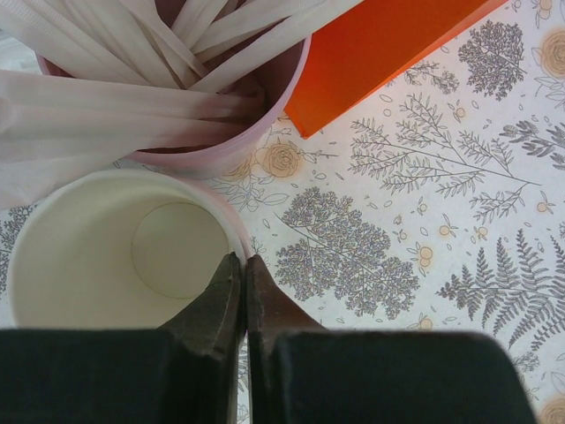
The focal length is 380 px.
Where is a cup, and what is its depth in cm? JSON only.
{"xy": [126, 238], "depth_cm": 20.0}
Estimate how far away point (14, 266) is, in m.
0.137
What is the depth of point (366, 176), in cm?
30.6
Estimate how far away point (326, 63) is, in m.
0.184
